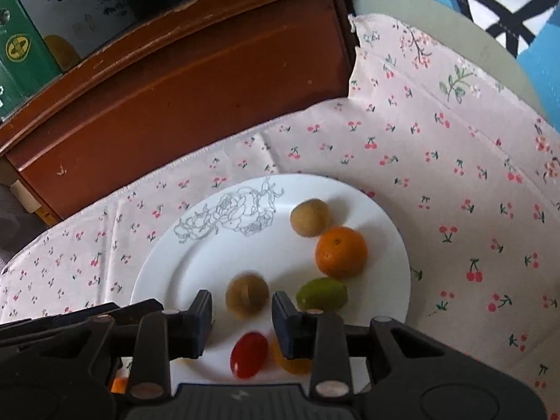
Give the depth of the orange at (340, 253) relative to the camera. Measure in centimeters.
Close to 18.1 cm.
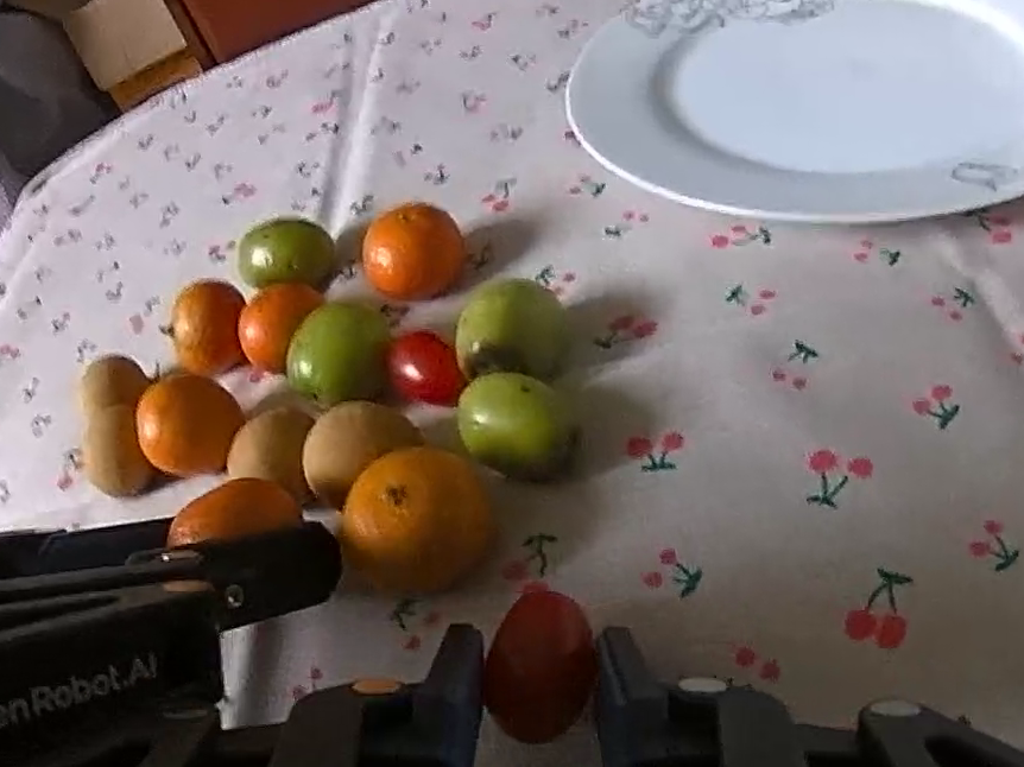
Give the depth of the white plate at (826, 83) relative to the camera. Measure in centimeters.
Close to 28.2 cm.
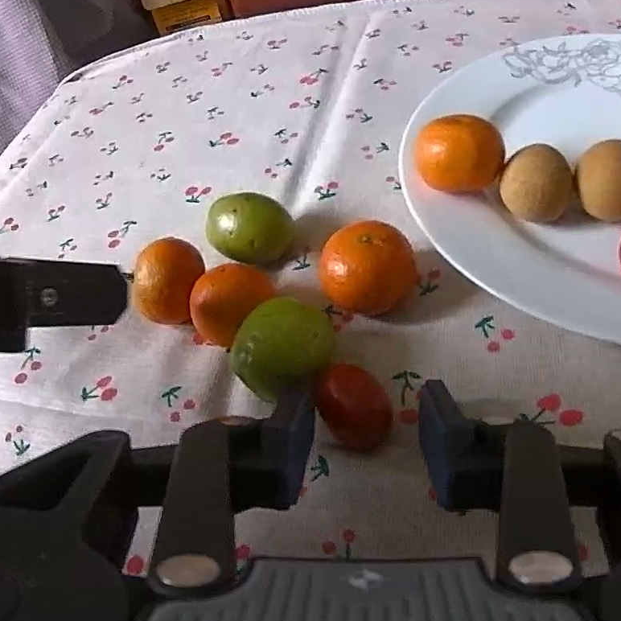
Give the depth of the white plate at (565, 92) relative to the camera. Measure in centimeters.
Close to 26.9 cm.
